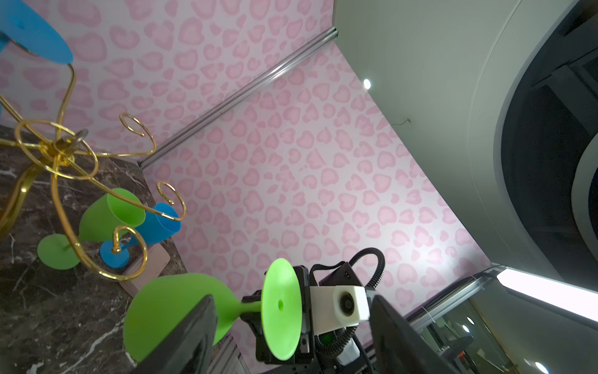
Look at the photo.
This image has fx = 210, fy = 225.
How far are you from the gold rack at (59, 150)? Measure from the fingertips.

about 232 mm

